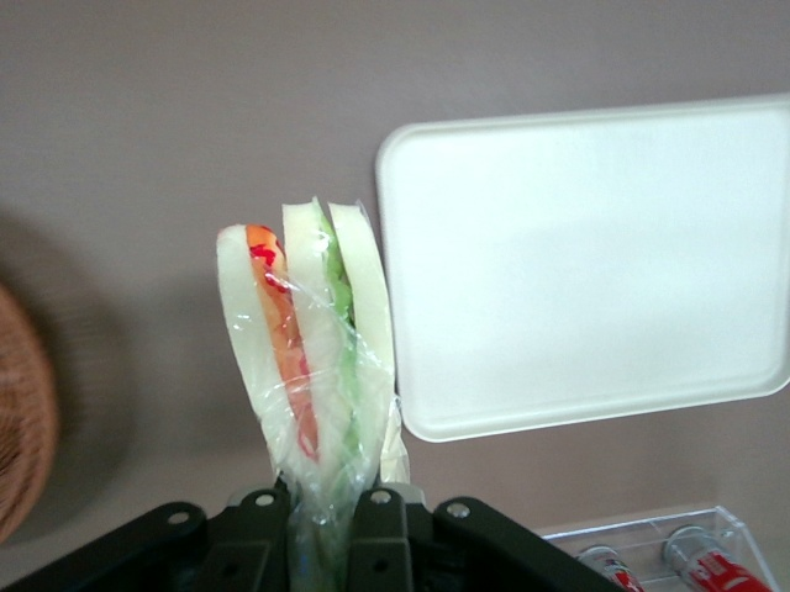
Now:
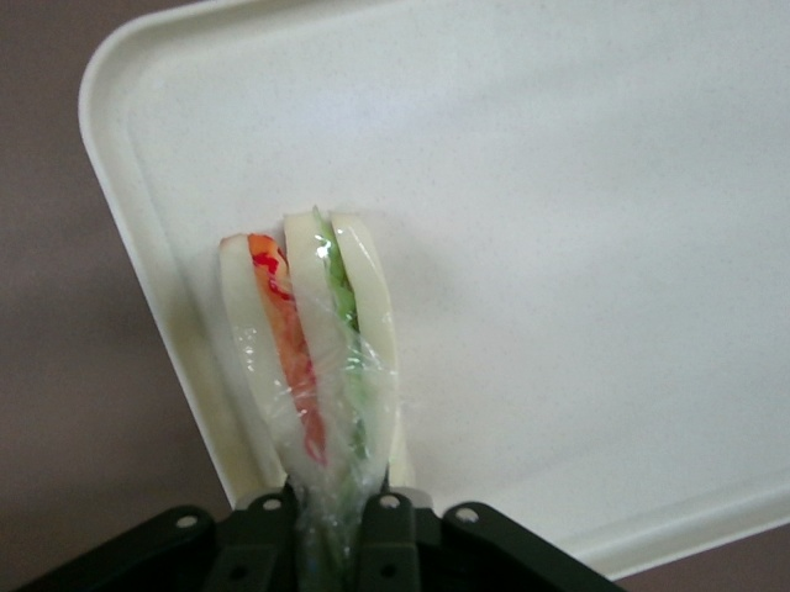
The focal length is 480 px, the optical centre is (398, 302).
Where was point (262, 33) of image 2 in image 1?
[459, 138]
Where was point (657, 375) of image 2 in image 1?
[606, 328]
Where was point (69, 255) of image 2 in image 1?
hidden
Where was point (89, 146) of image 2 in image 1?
[377, 173]
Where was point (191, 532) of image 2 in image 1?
on the gripper
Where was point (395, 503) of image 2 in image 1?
on the gripper
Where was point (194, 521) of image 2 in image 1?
on the gripper
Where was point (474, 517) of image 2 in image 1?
on the gripper
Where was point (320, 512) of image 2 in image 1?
moved
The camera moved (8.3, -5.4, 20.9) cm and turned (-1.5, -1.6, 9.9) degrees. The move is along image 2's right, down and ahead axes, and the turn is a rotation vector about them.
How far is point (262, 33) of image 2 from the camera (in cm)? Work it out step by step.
Match in image 1: (459, 138)
Lens distortion: small
Corrected for the turn = (459, 138) rotated by (1.5, 1.6, -9.9) degrees = (443, 114)
Shift in x = 443 − 262 = 181 px
Pixels from centre = 443 − 398 = 45 px
Depth = (focal length × move right − pixels from centre × move ahead) ÷ shift = (480 × 8.3 − 45 × 20.9) ÷ 181 = (3984 − 940.5) ÷ 181 = 3043.5 ÷ 181 = 16.8 cm
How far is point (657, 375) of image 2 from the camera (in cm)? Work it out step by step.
Match in image 1: (606, 328)
Lens distortion: small
Corrected for the turn = (606, 328) rotated by (1.5, 1.6, -9.9) degrees = (622, 278)
Shift in y = 278 − 375 = -97 px
Pixels from centre = 278 − 302 = -24 px
Depth = (focal length × move down − pixels from centre × move ahead) ÷ shift = (480 × (-5.4) − (-24) × 20.9) ÷ (-97) = (-2592 − (-501.6)) ÷ (-97) = -2090.4 ÷ (-97) = 21.6 cm
